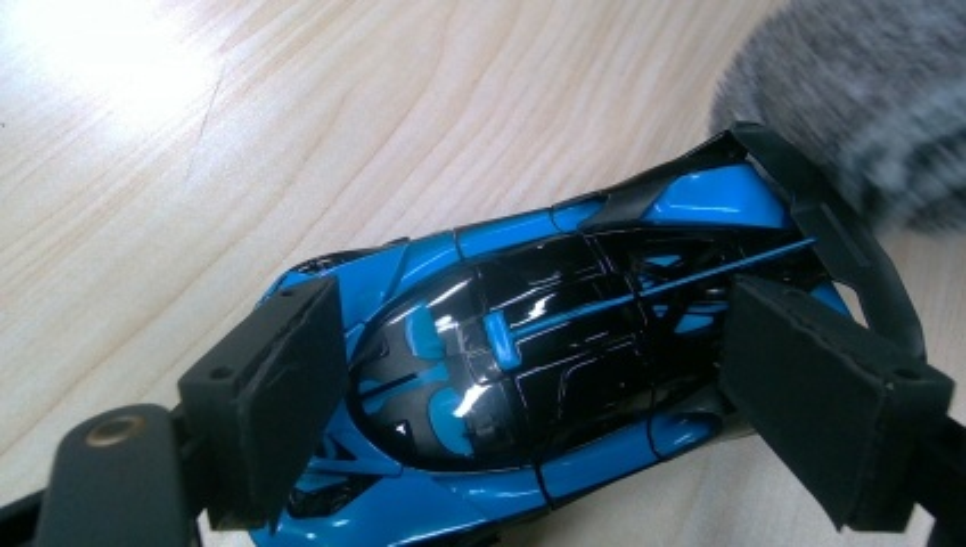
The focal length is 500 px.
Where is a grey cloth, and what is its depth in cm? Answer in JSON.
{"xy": [846, 74], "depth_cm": 11.9}
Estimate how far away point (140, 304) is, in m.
0.129
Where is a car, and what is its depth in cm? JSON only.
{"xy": [534, 320], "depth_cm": 9.7}
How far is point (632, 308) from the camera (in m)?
0.099
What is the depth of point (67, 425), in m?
0.116
